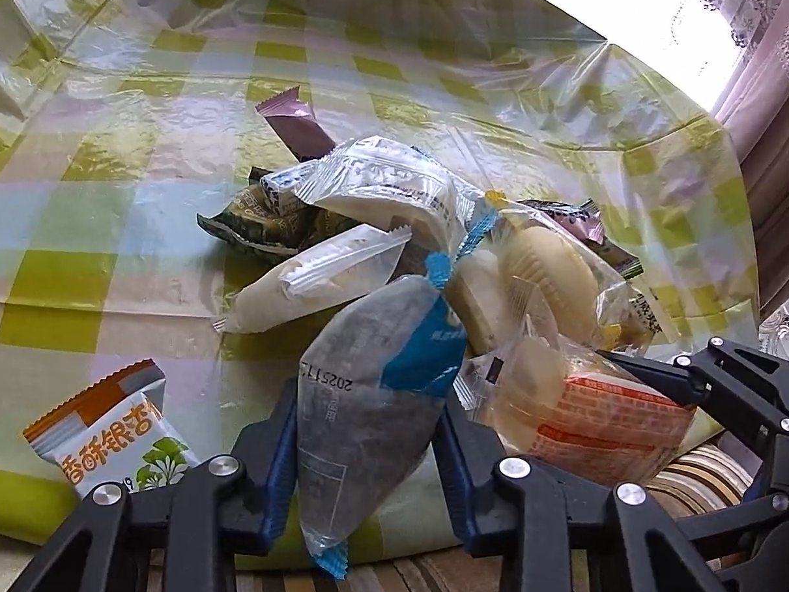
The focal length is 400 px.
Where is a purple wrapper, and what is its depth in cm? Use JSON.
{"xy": [296, 127], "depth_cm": 21.3}
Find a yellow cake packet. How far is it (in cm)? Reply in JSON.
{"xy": [550, 280], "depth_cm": 18.4}
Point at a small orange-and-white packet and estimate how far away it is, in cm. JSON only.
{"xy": [113, 437], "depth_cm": 10.1}
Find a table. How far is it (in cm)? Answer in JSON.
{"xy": [48, 130], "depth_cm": 20.4}
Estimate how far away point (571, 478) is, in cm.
7.4
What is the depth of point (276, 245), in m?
0.181
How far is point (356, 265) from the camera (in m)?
0.145
